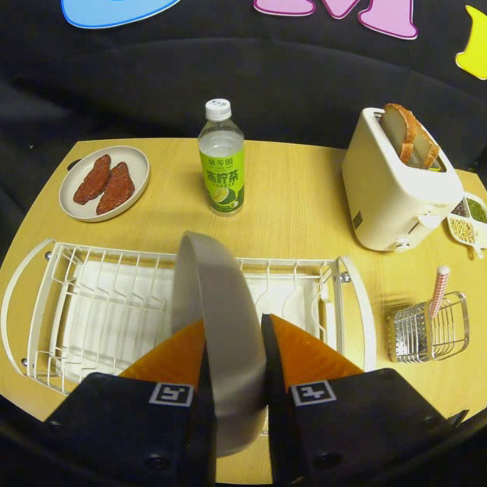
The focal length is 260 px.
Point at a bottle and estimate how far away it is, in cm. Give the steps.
Location: (221, 159)
Edge pixels: (200, 156), (244, 156)
Apparent span = 244 - 200 = 44 px
True span ≈ 5.6 cm
Distance = focal length · true span / apparent span = 260 · 5.6 / 44 = 33.1 cm
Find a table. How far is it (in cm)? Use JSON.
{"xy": [298, 213], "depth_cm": 43.0}
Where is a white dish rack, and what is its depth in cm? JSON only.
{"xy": [103, 307], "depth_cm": 31.7}
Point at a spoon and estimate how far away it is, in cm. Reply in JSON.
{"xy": [438, 291], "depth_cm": 20.9}
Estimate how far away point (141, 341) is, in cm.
29.1
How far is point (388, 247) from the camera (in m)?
0.351
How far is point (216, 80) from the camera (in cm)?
46.8
